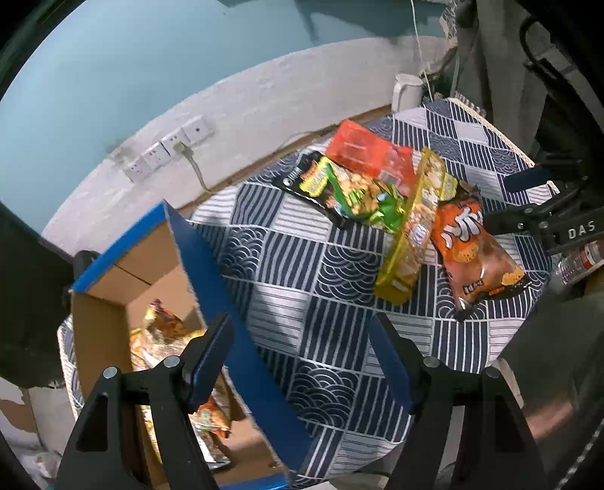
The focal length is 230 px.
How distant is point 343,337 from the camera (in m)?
0.230

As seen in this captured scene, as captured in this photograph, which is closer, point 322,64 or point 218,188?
point 322,64

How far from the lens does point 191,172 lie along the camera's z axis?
0.767 metres

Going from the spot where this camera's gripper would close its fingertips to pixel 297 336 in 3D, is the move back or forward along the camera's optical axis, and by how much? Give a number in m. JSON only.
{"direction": "forward", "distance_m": 0.112}

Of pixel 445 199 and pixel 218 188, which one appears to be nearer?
pixel 445 199

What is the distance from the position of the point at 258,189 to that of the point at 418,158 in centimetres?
28.2

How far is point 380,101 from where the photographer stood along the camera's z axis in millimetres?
886

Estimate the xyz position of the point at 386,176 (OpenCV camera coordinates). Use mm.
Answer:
(128, -116, 315)

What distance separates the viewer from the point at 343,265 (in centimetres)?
27.5

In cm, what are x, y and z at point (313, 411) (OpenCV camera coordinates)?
(1.4, 17.1, 20.9)

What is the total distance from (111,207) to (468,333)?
1059 millimetres

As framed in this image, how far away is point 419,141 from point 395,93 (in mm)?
571

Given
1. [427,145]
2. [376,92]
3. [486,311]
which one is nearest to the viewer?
[486,311]

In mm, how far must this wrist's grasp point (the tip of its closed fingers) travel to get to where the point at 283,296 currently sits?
134

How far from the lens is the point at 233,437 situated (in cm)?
20.4

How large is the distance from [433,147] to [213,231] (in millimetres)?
420

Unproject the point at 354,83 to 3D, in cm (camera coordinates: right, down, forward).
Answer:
(22.6, -71.3, 75.6)

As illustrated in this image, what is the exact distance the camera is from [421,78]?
2.669 feet

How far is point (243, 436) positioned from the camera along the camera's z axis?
0.668ft

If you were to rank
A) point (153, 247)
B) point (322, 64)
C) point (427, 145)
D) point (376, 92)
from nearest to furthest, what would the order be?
point (153, 247)
point (427, 145)
point (322, 64)
point (376, 92)

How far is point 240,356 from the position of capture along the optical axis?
18.1 centimetres

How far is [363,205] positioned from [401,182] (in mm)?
122

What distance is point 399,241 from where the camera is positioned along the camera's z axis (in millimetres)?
240

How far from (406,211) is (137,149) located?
0.797 meters

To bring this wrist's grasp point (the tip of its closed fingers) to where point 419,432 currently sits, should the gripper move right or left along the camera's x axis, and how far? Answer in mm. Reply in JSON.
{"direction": "right", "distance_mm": 33}

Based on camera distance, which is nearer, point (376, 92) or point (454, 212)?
point (454, 212)

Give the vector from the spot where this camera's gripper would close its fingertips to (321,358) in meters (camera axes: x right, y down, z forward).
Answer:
(0.022, 0.074, 0.094)
